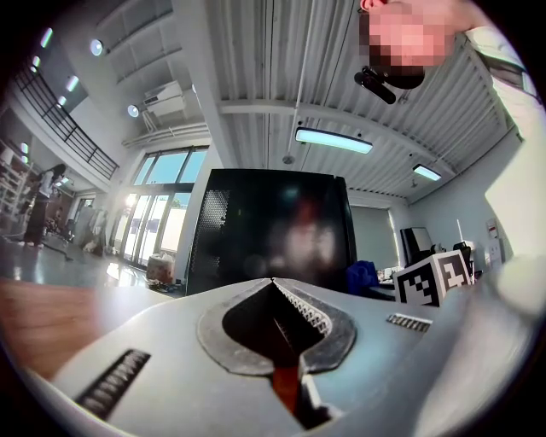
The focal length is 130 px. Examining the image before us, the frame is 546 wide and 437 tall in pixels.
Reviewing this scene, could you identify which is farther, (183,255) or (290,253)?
(183,255)

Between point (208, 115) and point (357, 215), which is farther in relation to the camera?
point (357, 215)

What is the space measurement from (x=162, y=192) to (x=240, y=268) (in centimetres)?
497.3

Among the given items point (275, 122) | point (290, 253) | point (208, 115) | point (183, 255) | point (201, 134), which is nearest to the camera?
point (290, 253)

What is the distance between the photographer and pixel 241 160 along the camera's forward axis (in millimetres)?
2534

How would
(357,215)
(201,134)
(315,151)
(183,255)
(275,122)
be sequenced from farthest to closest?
1. (201,134)
2. (357,215)
3. (183,255)
4. (315,151)
5. (275,122)

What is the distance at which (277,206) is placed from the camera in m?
0.302

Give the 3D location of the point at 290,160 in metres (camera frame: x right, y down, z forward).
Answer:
(0.296, -0.901, 1.958)

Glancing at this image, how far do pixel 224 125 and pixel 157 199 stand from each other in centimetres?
380.9

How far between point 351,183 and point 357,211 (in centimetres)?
89.4

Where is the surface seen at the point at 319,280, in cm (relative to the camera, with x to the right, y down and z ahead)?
(10.0, 13.5, 24.6)

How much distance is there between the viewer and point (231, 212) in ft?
0.959

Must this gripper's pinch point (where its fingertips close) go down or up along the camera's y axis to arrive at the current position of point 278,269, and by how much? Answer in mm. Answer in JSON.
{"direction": "down", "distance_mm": 56}

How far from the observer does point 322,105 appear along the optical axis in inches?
54.48

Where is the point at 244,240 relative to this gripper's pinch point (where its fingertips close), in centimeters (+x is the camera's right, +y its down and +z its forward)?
(-6.7, -0.2, 16.2)

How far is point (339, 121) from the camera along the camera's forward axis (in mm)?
1428

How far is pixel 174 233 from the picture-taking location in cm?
310.0

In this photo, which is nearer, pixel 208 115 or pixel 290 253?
pixel 290 253

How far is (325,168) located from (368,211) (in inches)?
86.07

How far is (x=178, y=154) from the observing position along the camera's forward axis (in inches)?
166.49

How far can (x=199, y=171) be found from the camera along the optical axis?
3.385m

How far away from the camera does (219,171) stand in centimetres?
33.3

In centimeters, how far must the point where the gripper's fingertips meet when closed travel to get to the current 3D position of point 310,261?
17.2

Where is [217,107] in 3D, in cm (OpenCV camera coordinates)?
(-69.0, -140.1, 129.1)

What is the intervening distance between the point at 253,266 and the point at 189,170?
16.284 feet

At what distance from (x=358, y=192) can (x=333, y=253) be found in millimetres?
3956

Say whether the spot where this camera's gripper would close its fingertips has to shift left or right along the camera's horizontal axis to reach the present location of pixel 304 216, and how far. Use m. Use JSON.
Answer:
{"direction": "right", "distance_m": 0.067}
